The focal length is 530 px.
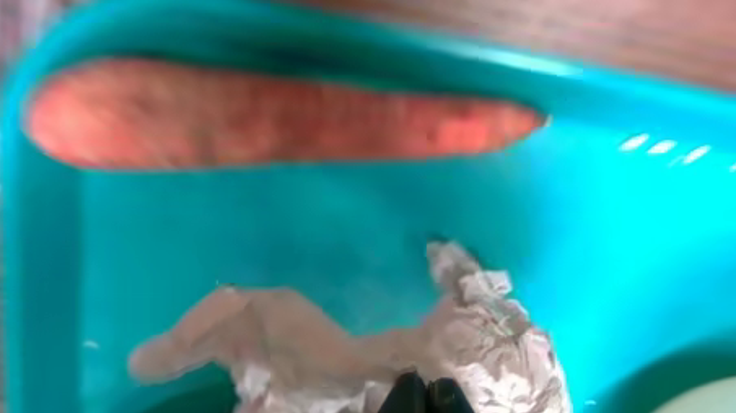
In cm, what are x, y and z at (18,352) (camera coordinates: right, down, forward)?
(-9.9, 4.2, 16.1)

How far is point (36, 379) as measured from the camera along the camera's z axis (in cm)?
17.0

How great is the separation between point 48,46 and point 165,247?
0.060 metres

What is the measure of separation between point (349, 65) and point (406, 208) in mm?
44

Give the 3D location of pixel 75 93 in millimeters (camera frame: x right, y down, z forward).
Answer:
(-65, -25, 126)

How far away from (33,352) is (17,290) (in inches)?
0.87

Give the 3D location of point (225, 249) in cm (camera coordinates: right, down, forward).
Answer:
(-4.1, 1.3, 16.1)

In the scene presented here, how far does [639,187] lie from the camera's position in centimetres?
14.8

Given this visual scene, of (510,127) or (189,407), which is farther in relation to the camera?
(189,407)

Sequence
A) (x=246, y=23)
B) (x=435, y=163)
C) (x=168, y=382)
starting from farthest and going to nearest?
(x=168, y=382) → (x=435, y=163) → (x=246, y=23)

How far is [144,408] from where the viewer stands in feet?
0.593

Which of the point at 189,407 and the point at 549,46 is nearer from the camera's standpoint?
the point at 549,46

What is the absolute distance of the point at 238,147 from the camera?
129 millimetres

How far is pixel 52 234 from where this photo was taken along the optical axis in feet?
0.518

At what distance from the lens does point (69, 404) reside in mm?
179

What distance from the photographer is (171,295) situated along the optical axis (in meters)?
0.167

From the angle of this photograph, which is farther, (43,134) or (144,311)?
(144,311)

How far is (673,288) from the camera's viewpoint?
0.515 ft

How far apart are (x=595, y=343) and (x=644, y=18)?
0.329 feet

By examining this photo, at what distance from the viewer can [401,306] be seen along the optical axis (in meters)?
0.164

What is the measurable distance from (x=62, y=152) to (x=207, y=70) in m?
0.038

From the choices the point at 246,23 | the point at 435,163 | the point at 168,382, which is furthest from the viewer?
the point at 168,382

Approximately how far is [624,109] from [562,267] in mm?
51
